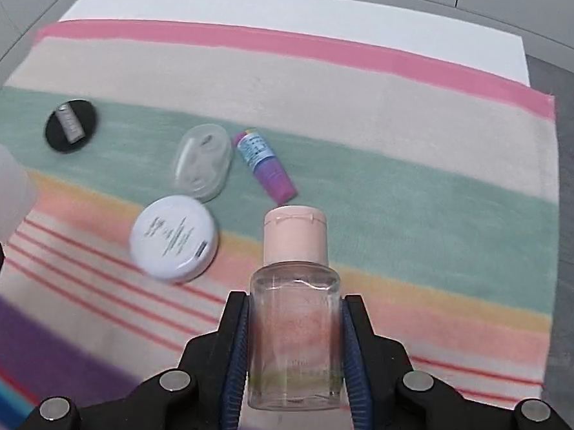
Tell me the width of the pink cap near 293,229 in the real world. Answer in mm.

Approx. 19 mm

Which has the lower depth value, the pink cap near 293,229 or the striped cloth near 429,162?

The pink cap

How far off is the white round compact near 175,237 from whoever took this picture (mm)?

Approx. 238 mm

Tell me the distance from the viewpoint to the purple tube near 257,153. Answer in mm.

Approx. 260 mm

